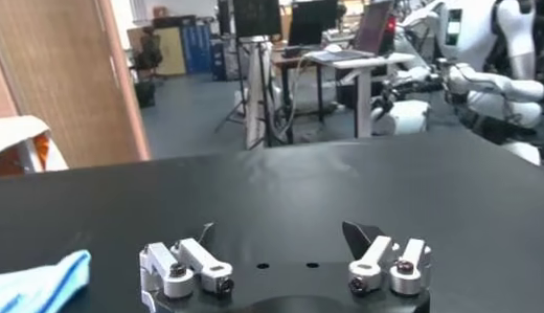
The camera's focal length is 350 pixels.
> Is the point at [337, 214] more distant from the camera than 200 millimetres?
Yes.
> Verify: the point at [404, 108] has smaller depth from the camera than the point at [359, 283].
No.
> What's the range from the camera to the point at [200, 94]?
Around 5172 millimetres.
> What's the camera depth reading for the point at [450, 137]?
Around 595 millimetres.
